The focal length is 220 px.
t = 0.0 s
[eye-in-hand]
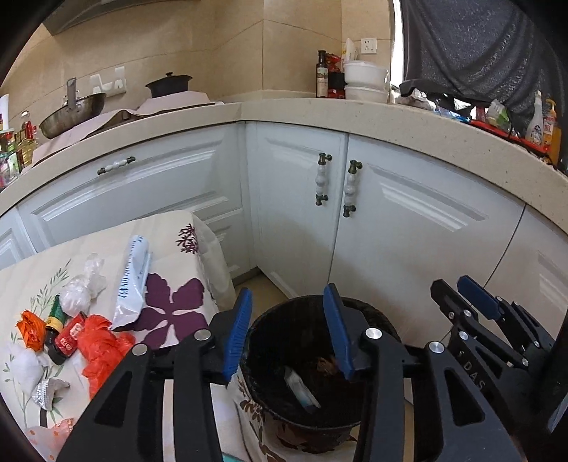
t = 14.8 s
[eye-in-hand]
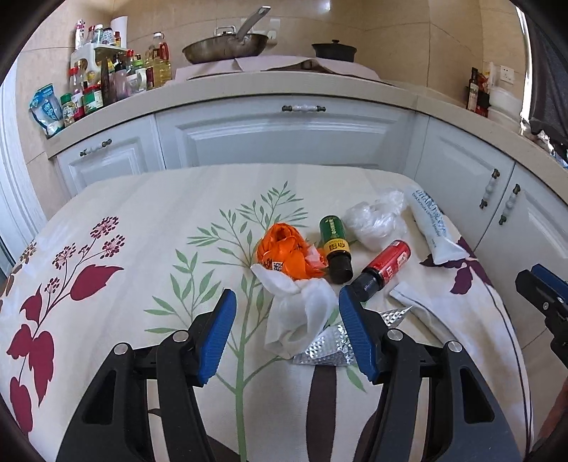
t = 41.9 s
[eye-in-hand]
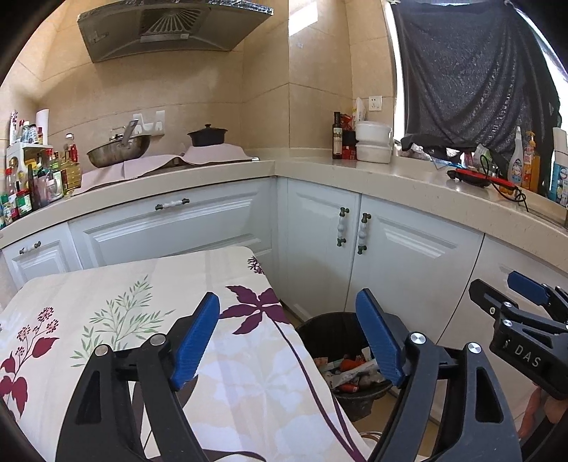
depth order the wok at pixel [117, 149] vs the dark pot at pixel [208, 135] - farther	the dark pot
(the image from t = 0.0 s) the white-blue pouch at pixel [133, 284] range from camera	17 cm
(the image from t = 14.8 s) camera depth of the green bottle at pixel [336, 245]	18 cm
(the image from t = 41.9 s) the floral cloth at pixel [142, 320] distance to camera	27 cm
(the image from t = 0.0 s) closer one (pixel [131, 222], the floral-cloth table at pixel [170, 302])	the floral-cloth table at pixel [170, 302]
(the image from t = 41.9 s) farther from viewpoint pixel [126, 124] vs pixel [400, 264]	pixel [126, 124]
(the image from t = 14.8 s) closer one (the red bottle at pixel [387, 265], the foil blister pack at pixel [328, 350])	the foil blister pack
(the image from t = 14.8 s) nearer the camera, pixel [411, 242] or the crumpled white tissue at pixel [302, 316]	the crumpled white tissue at pixel [302, 316]
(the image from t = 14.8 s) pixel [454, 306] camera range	15 cm
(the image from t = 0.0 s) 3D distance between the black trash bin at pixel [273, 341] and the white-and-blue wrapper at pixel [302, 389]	12 cm
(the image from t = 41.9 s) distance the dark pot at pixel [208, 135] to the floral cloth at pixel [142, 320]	84 cm
